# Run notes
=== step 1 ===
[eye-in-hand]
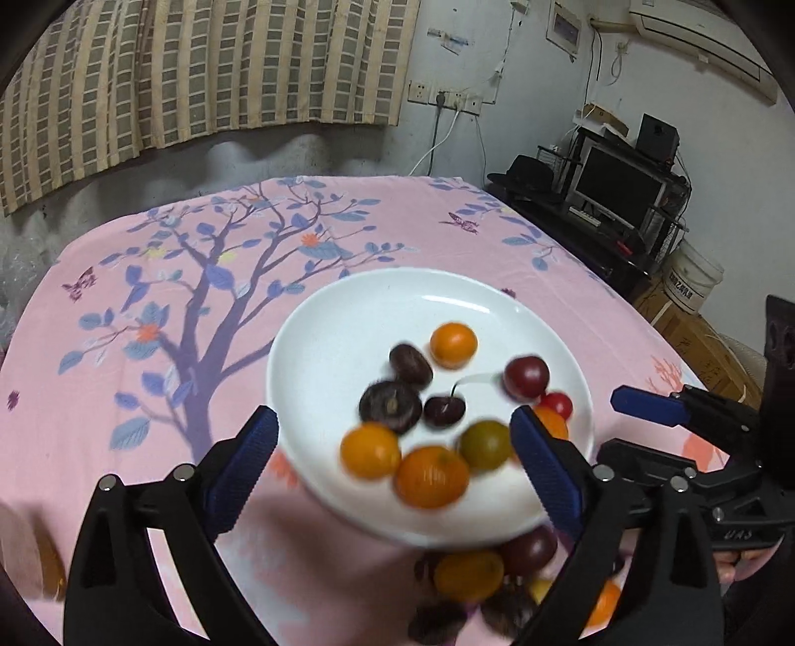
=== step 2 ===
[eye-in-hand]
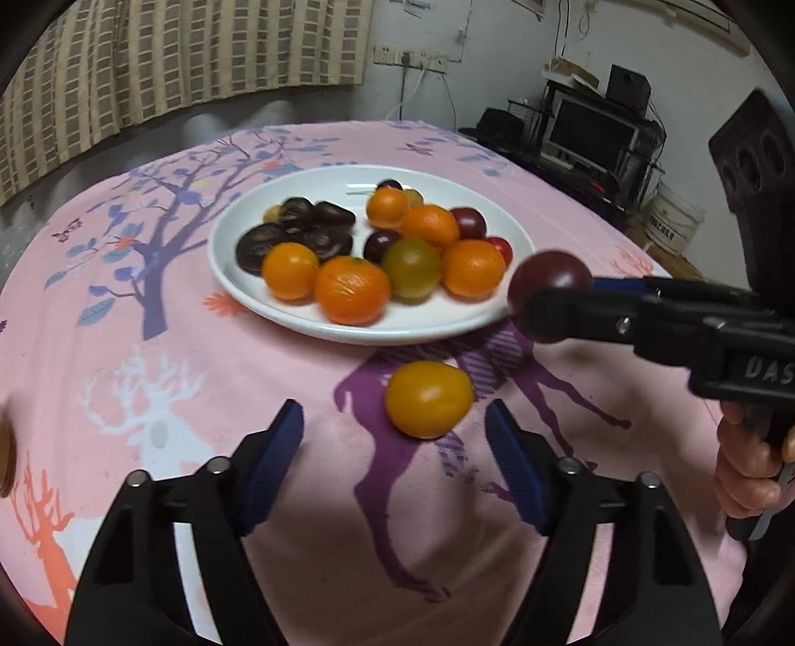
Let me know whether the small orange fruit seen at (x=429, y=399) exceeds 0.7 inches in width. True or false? True
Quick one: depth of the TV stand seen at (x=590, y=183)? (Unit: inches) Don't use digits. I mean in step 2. Thirty-three inches
